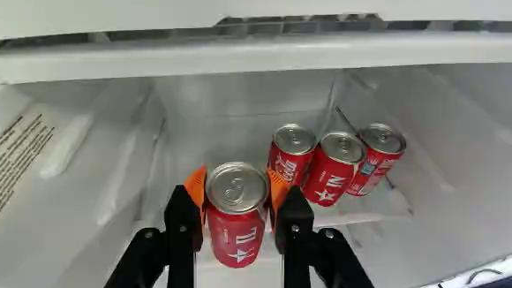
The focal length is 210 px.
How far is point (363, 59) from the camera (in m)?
0.13
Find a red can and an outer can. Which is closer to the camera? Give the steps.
Red can: at (237, 227), depth: about 16.4 cm
Outer can: at (377, 160), depth: about 25.7 cm
Compare the depths: 16.4 < 25.7
Closer to the camera: red can
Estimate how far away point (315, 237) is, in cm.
12.5
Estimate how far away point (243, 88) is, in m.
0.43
